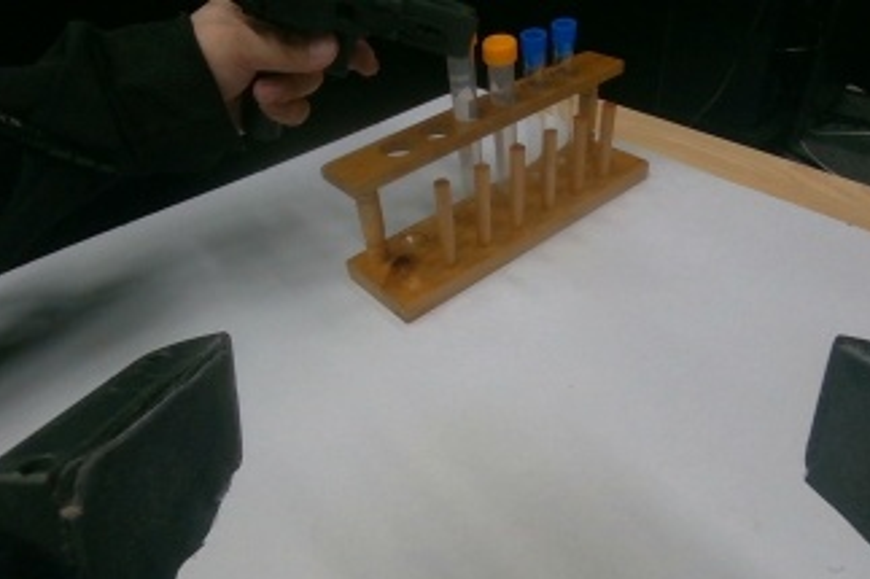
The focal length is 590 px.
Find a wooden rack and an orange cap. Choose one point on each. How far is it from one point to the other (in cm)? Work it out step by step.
Wooden rack: pixel (418, 265), depth: about 38.0 cm
Orange cap: pixel (499, 47), depth: about 35.6 cm
Gap across the image: about 14.0 cm
Depth gap = 38.0 - 35.6 = 2.4 cm
Total distance = sqrt(gap across the image^2 + depth gap^2) = sqrt(14.0^2 + 2.4^2) = 14.2 cm
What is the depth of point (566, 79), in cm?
40.4
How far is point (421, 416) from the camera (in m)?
0.307
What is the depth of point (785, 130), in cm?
156.4
